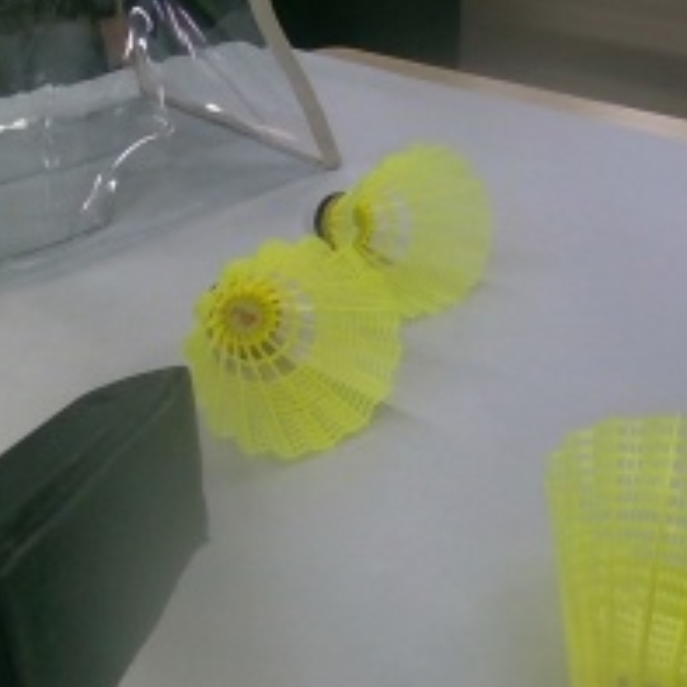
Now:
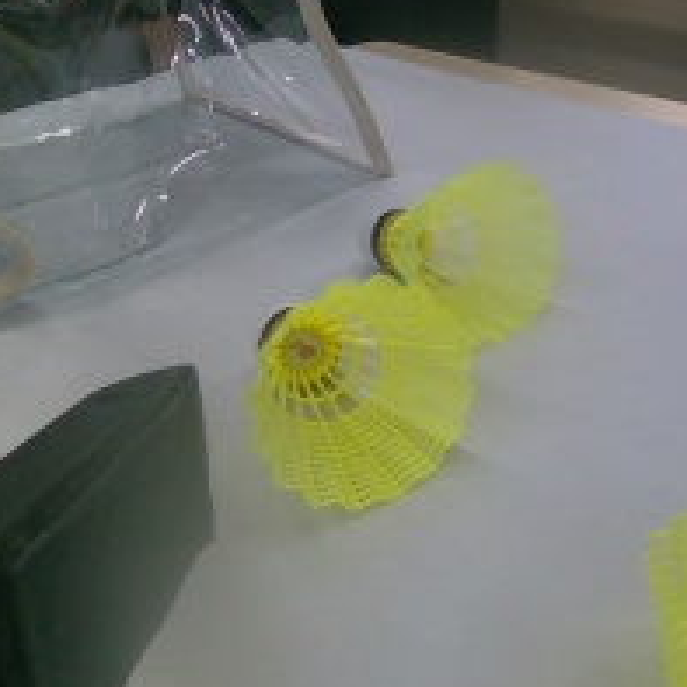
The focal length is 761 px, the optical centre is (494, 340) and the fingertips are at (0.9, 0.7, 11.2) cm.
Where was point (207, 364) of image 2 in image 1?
[157, 334]
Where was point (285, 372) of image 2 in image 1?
[226, 337]
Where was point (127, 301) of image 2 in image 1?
[76, 278]
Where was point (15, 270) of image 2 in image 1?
out of view
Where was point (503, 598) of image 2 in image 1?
[423, 533]
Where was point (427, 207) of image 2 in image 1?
[366, 188]
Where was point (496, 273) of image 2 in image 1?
[434, 252]
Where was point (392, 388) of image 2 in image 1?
[327, 351]
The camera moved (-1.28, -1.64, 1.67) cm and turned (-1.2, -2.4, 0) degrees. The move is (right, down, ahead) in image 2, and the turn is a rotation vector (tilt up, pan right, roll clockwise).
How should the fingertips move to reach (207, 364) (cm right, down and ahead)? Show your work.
In image 1: (157, 334)
Lens distortion: small
With the camera's turn undone = (157, 334) rotated by (1.2, 2.4, 0) degrees = (194, 318)
Shift in y = 318 - 364 = -46 px
Pixels from centre = 318 - 340 = -22 px
Depth = (focal length · move down - pixels from centre · move ahead) / shift = (761 · (-1.64) - (-22) · 1.67) / (-46) = (-1248.04 - (-36.74)) / (-46) = -1211.3 / (-46) = 26.3 cm
Right of the camera = (x - centre x) · depth / focal length = (207 - 494) · 26.3 / 761 = -9.9 cm
Down from the camera = (y - centre y) · depth / focal length = (364 - 340) · 26.3 / 761 = 0.8 cm
From the fingertips = (right, down, depth) - fingertips = (-9.9, 0.8, 26.3) - (0.9, 0.7, 11.2) = (-10.8, 0.1, 15.1) cm
Between the fingers? no
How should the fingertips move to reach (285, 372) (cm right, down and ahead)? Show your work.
In image 1: (226, 337)
Lens distortion: small
With the camera's turn undone = (226, 337) rotated by (1.2, 2.4, 0) degrees = (261, 321)
Shift in y = 321 - 372 = -51 px
Pixels from centre = 321 - 340 = -19 px
Depth = (focal length · move down - pixels from centre · move ahead) / shift = (761 · (-1.64) - (-19) · 1.67) / (-51) = (-1248.04 - (-31.73)) / (-51) = -1216.31 / (-51) = 23.8 cm
Right of the camera = (x - centre x) · depth / focal length = (285 - 494) · 23.8 / 761 = -6.5 cm
Down from the camera = (y - centre y) · depth / focal length = (372 - 340) · 23.8 / 761 = 1.0 cm
From the fingertips = (right, down, depth) - fingertips = (-6.5, 1.0, 23.8) - (0.9, 0.7, 11.2) = (-7.4, 0.3, 12.6) cm
Between the fingers? no
